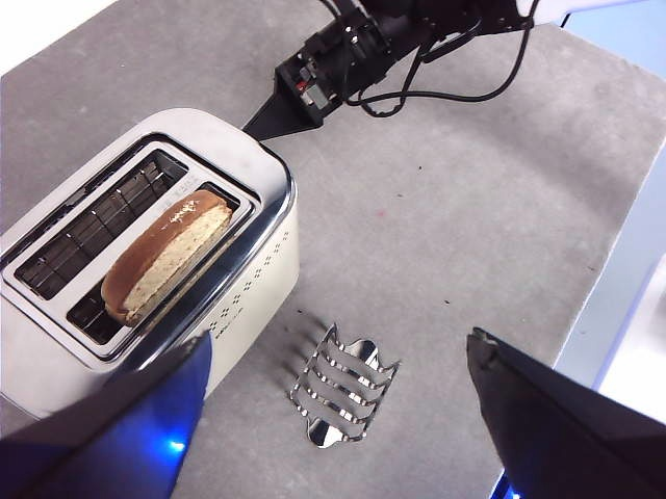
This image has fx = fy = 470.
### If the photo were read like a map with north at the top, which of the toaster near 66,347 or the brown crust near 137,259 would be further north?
the brown crust

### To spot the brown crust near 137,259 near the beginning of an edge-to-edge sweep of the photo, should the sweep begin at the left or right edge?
left

